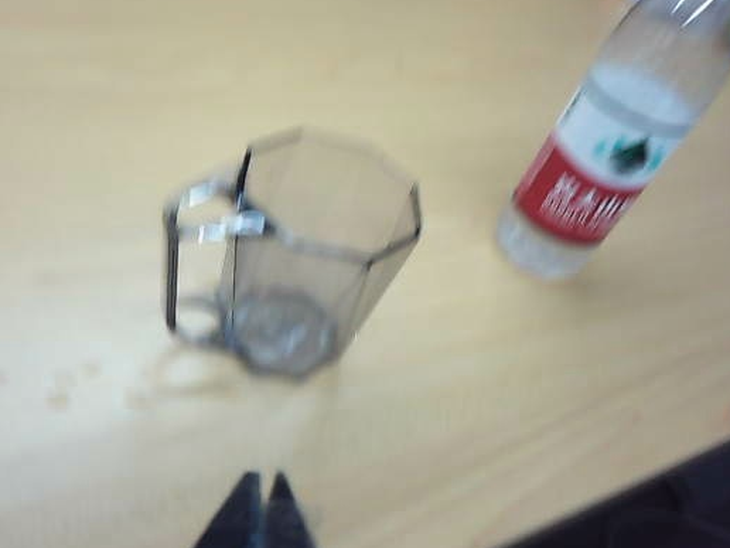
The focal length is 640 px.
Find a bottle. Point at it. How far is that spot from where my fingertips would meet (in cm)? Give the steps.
Where the fingertips would meet: at (264, 498), depth ≈ 9.5 cm
Bottle: at (662, 65), depth ≈ 33.2 cm
Ahead = object depth - fingertip depth = 33.2 - 9.5 = 23.7 cm
Right of the fingertips ≈ 18.2 cm
Down from the fingertips ≈ -12.8 cm
Straight-line distance = √(ahead² + right² + down²) = √(23.7² + 18.2² + (-12.8)²) = 32.5 cm
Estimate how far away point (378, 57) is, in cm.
63.1
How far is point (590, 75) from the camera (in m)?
0.365
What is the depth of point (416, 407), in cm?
33.3
